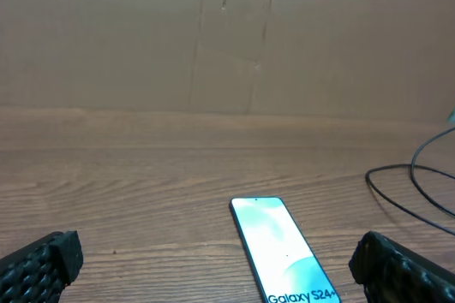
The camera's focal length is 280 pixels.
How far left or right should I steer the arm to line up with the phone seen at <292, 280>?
Right 8.7 centimeters.
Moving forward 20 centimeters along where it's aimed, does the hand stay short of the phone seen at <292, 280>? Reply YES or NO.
NO.
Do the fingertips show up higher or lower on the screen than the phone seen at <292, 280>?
Higher.
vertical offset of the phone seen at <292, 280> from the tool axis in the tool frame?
Down 16.7 centimeters.
